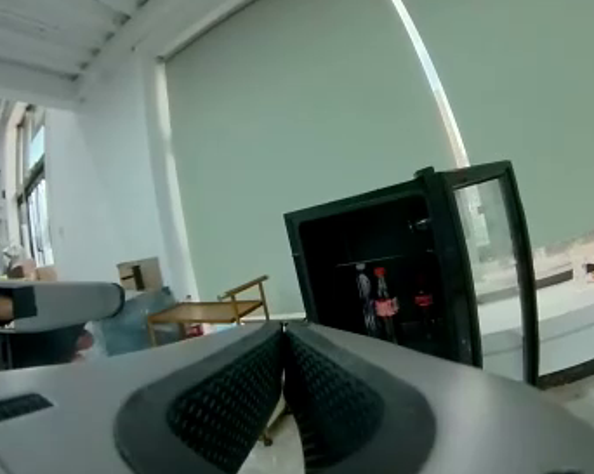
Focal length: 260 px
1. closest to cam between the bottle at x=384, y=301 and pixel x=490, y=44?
The bottle at x=384, y=301
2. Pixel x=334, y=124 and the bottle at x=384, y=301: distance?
About 946 millimeters
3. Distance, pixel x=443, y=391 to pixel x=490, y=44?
About 1546 millimeters
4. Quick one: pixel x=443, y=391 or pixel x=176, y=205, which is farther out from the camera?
Pixel x=176, y=205
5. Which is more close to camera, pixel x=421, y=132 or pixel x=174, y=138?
Pixel x=421, y=132
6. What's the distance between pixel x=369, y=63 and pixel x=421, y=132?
About 456 millimeters
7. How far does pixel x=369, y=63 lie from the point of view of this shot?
About 1141 millimeters
